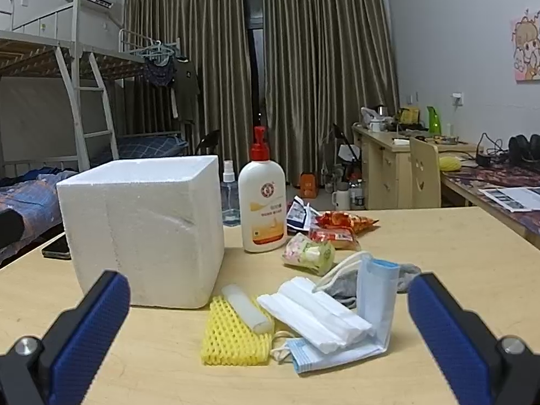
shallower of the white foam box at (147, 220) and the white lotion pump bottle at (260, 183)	The white foam box
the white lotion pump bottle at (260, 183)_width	0.07m
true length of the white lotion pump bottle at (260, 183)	0.20m
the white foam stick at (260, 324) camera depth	0.31m
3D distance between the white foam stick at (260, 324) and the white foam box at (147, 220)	0.16m
